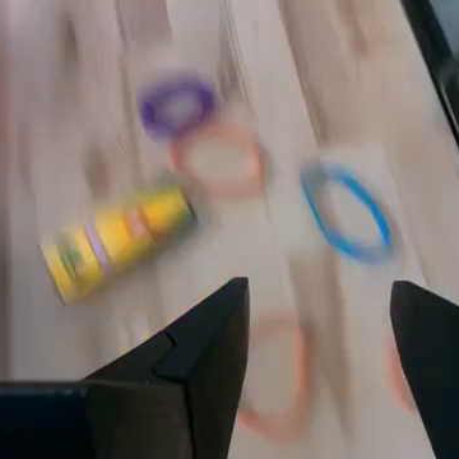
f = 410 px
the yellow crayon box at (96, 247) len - 9.6cm
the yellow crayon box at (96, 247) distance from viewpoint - 26.1cm
